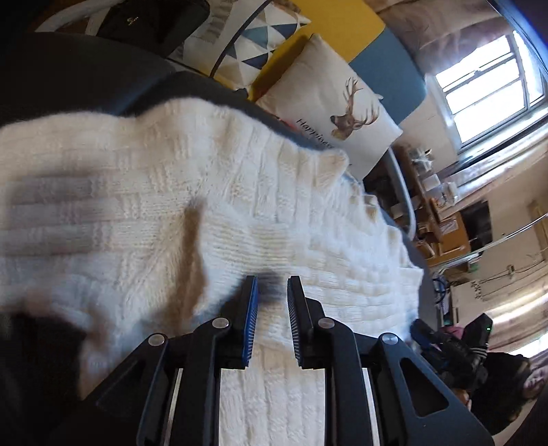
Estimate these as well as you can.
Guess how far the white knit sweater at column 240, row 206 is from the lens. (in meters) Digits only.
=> 0.142
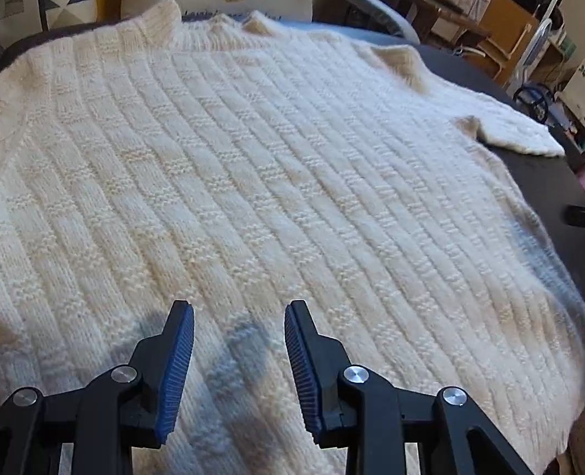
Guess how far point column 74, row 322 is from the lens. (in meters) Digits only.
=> 0.108
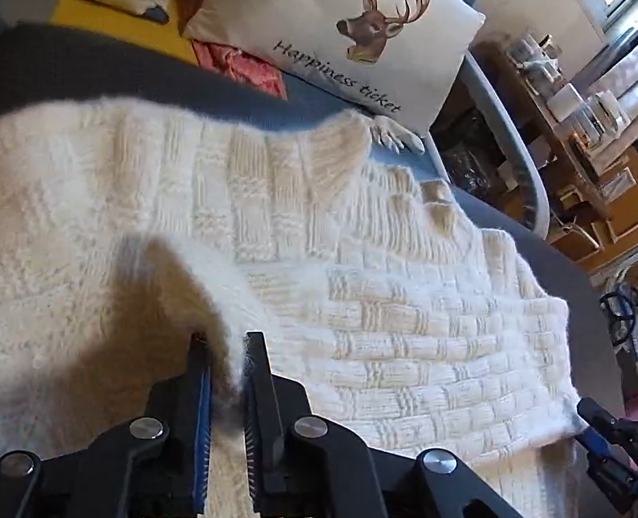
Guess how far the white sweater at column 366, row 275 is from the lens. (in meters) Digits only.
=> 0.229
